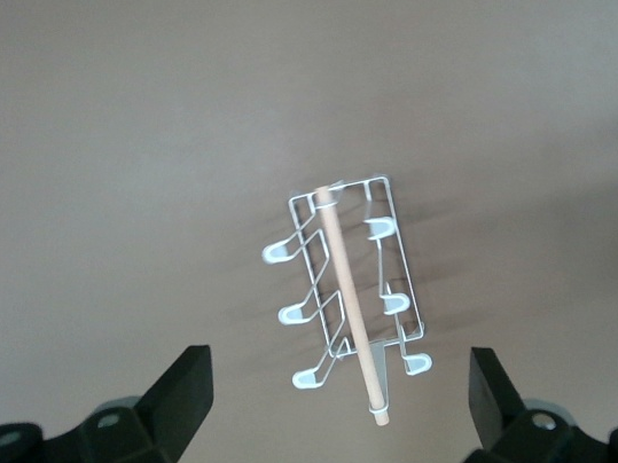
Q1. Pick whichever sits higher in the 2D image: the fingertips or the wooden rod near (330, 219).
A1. the wooden rod near (330, 219)

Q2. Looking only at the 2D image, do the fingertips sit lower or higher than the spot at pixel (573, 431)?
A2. higher

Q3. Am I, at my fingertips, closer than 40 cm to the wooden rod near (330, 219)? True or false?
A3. true

